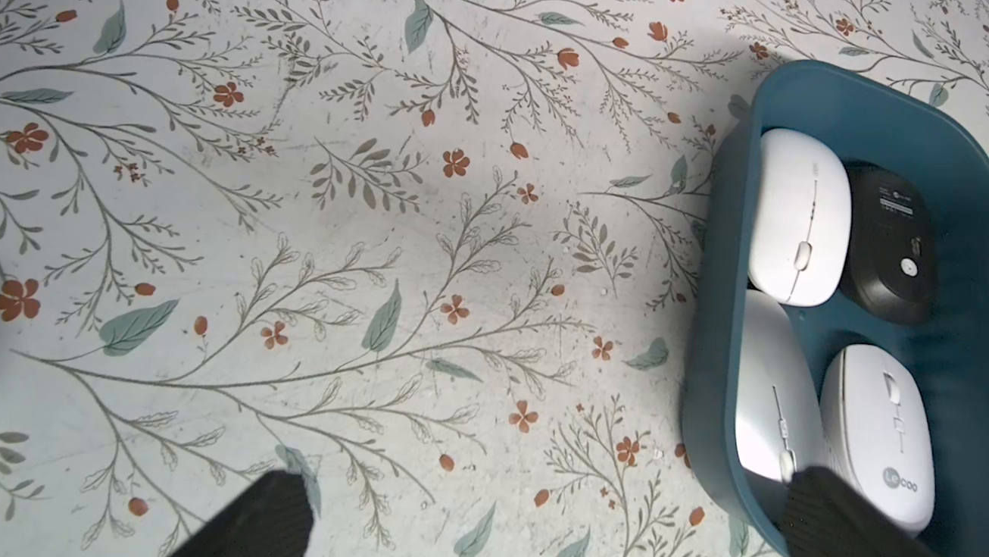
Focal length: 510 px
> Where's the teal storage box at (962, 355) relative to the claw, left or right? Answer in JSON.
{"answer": "right"}
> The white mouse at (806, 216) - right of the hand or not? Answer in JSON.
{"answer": true}
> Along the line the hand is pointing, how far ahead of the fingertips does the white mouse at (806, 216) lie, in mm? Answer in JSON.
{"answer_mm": 202}
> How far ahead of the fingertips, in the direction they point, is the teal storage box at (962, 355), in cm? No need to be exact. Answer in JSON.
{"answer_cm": 16}
